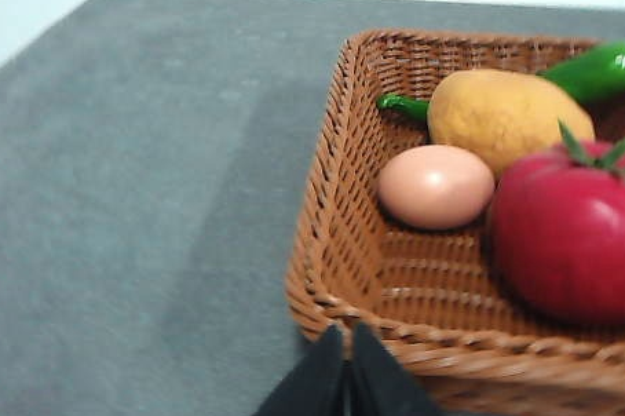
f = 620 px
### Would the green pepper located at x=600, y=72 appear on the right or left if this photo were shown unmirrored?
Right

### Seen from the wrist camera, if the arm fetches the yellow-orange fruit located at x=507, y=116 and brings it back to the gripper's starting point, is the trip out a move to the left?
No

### Would a rightward sideways sweep of the gripper, in the camera's view, be the direction that could clip the egg located at x=437, y=186?
Yes

### Does the green pepper located at x=600, y=72 appear somewhere other than right of the photo's centre?
No

### If the image is covered over from the bottom upward, is the green pepper located at x=600, y=72 hidden before the egg located at x=437, y=186?
No

